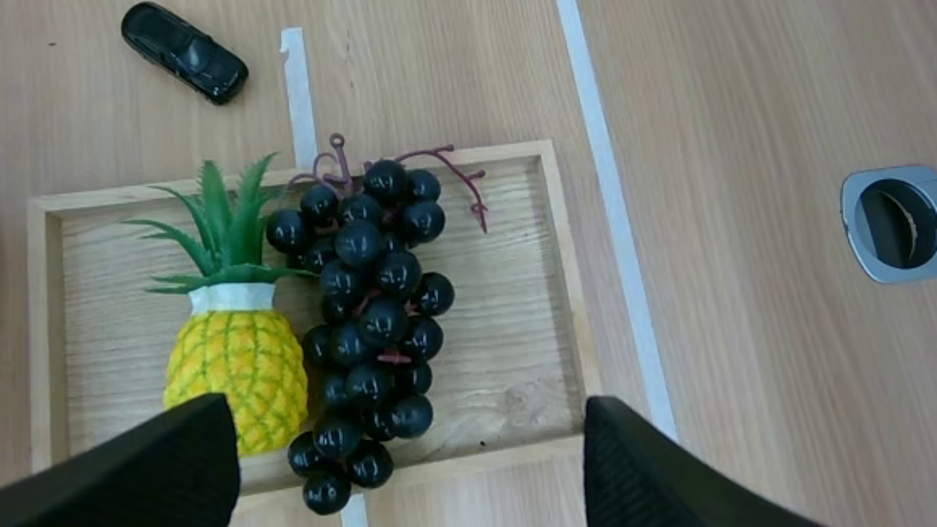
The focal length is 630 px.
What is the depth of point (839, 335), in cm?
35.4
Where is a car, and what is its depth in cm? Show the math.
Pixel: (184, 52)
Opposite edges: (127, 14), (242, 89)
Size in the image = sqrt((242 - 127)**2 + (89 - 14)**2) = 137 px
Actual size ~ 7.0 cm
Distance = focal length * actual size / size in the image = 630 * 7.0 / 137 = 32.2 cm
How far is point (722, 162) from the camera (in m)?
0.369
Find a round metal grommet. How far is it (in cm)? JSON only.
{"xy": [907, 220], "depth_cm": 37.4}
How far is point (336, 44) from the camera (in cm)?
35.9
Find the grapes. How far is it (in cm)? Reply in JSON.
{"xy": [362, 325], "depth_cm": 26.8}
